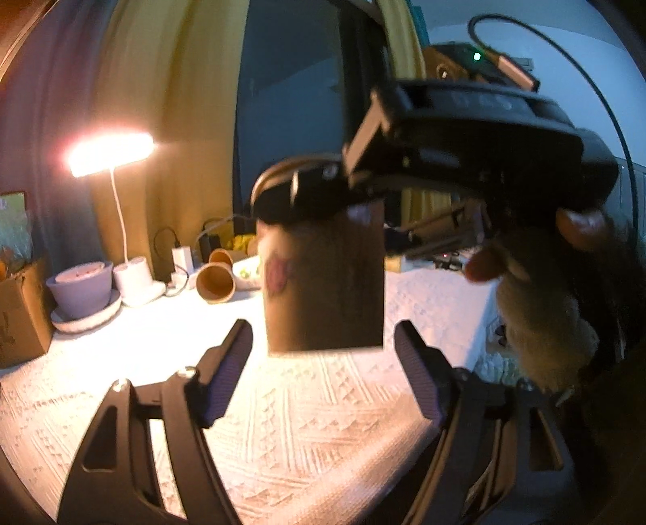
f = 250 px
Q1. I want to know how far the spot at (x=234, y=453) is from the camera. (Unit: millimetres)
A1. ~138 mm

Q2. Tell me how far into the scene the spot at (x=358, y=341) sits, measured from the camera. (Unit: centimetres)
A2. ~9.5 cm

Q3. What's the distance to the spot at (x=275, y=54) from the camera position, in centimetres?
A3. ~88.6 cm

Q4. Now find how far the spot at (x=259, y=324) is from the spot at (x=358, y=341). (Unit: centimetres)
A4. ~26.9 cm

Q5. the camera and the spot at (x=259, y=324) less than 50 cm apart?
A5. yes

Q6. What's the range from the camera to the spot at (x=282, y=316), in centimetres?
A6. ~9.7 cm

